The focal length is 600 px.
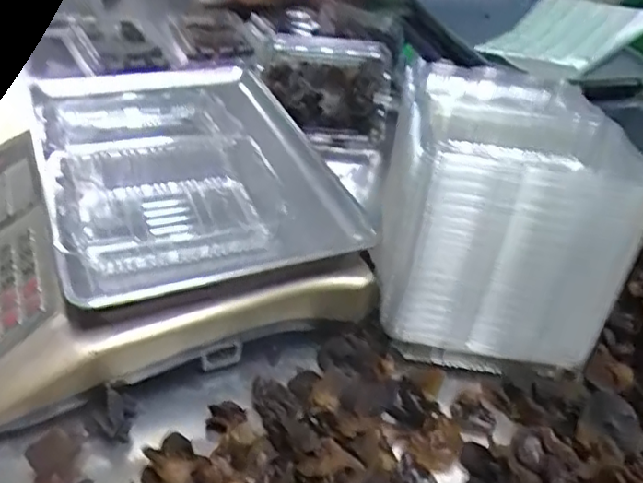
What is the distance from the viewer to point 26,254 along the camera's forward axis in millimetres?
505

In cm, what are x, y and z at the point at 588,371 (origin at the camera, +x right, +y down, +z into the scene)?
(24.4, 11.9, 55.1)

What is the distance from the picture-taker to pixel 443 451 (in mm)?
482

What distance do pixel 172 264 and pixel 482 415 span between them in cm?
29.2

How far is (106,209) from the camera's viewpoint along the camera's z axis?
0.51m

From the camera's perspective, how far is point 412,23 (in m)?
1.04

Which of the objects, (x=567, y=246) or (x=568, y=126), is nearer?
(x=567, y=246)

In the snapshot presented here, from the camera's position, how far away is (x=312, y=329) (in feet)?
1.80

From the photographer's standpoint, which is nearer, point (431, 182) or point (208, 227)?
point (431, 182)

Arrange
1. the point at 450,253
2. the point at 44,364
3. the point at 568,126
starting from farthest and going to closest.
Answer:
the point at 568,126, the point at 450,253, the point at 44,364

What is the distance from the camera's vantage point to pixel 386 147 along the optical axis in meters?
0.89

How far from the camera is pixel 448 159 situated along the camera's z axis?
437 millimetres

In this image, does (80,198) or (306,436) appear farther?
(80,198)

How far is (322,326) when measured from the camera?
54.8cm

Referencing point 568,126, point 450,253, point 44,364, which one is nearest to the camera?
point 44,364

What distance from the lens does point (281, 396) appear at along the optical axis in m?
0.50

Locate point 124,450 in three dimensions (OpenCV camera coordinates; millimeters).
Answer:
(-152, 161, 466)

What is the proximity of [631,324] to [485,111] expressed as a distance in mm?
250

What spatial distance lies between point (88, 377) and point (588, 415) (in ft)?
1.32

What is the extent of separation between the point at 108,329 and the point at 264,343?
15.0 centimetres

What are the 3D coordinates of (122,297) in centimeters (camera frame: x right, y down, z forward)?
(-14.3, 4.0, 43.5)

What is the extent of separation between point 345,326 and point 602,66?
23.32 inches

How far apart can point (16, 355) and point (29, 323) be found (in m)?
0.03
